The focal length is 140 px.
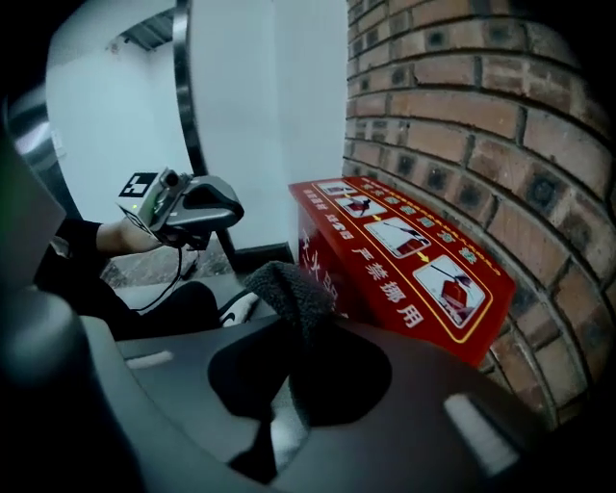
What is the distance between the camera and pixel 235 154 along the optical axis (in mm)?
480

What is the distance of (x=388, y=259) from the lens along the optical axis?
0.13m

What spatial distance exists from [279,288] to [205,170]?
63.7cm

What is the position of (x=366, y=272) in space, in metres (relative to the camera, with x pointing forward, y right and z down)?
(0.121, 0.052, 0.025)

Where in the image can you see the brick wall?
(480, 105)

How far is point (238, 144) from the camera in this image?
459 millimetres

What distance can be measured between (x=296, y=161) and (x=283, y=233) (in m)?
0.43

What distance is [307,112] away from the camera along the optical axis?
33.7 centimetres

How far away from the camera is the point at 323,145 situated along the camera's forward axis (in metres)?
0.40

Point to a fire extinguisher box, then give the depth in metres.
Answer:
(404, 260), 0.127 metres

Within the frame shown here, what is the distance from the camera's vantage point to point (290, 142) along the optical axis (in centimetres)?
38.8

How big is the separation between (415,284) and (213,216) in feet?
0.71

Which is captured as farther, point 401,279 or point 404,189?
point 404,189

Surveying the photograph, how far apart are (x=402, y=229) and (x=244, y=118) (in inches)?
23.44

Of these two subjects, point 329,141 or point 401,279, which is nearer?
point 401,279

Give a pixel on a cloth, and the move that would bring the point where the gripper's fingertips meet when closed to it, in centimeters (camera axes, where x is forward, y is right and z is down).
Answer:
[288, 294], offset (-1.7, -0.5, -2.0)

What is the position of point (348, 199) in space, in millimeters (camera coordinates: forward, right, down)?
(236, 71, -73)

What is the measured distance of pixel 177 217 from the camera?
0.15 m

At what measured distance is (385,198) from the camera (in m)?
0.23

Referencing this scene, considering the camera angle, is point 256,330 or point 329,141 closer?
point 256,330
